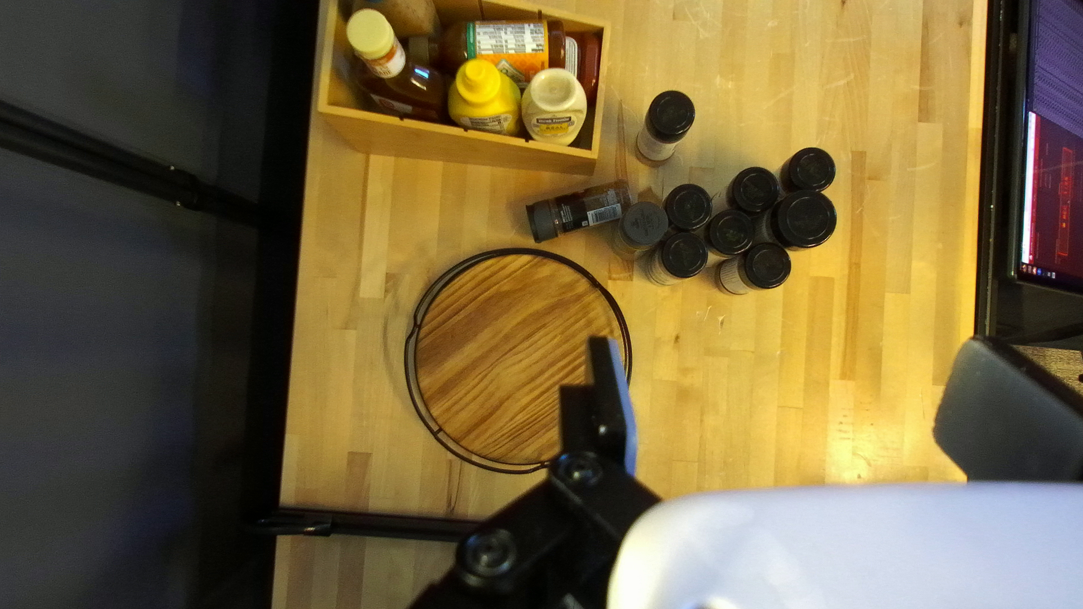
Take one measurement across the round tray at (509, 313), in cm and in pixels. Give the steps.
True size ≈ 24.5 cm
Opposite edges: (432, 433), (588, 273)
Size in pixels = √((588 − 432)² + (433 − 273)²) = 223 px
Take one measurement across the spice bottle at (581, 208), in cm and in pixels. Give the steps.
True size ≈ 11.1 cm
Opposite edges: (529, 224), (629, 194)
Size in pixels = √((629 − 529)² + (224 − 194)²) = 104 px
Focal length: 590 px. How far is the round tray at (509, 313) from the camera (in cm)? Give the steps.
Depth = focal length × true size / size in pixels = 590 × 24.5 / 223 = 64.8 cm
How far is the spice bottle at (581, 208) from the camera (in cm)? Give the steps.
Depth = focal length × true size / size in pixels = 590 × 11.1 / 104 = 63.0 cm
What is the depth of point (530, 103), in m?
0.542
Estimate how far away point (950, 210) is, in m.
0.666
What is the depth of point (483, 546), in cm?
9.5
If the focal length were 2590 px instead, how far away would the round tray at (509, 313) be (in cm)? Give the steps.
Depth = focal length × true size / size in pixels = 2590 × 24.5 / 223 = 284.6 cm
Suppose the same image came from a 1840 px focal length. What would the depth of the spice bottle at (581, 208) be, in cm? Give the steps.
Depth = focal length × true size / size in pixels = 1840 × 11.1 / 104 = 196.4 cm
